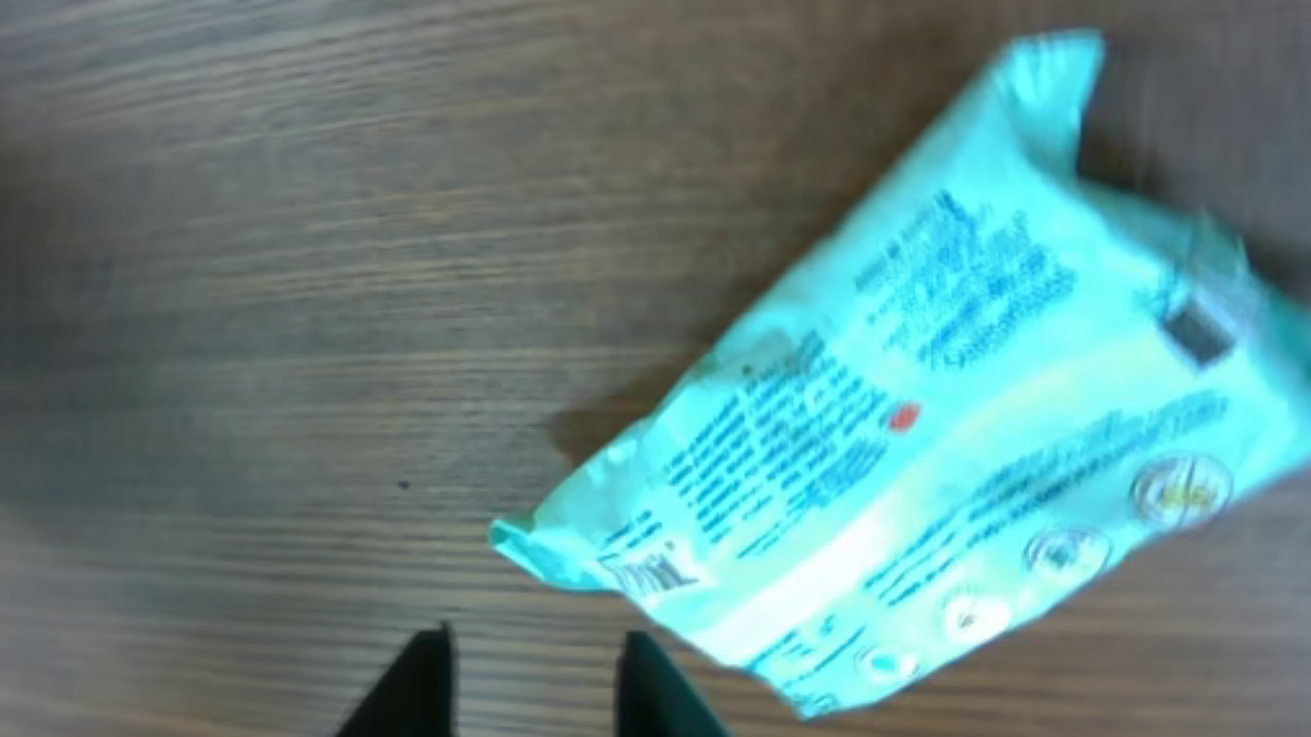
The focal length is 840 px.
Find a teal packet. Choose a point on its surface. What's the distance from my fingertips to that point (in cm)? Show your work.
Where the fingertips would meet: at (532, 670), depth ≈ 9.5 cm
Teal packet: at (1022, 378), depth ≈ 11.7 cm
Forward = object depth - fingertip depth = 11.7 - 9.5 = 2.2 cm
Right of the fingertips ≈ 6.9 cm
Down from the fingertips ≈ -3.3 cm
Total distance = sqrt(forward^2 + right^2 + down^2) = sqrt(2.2^2 + 6.9^2 + (-3.3)^2) = 8.0 cm
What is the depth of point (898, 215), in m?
0.119
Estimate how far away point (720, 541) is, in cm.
14.5
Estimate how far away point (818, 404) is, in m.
0.131
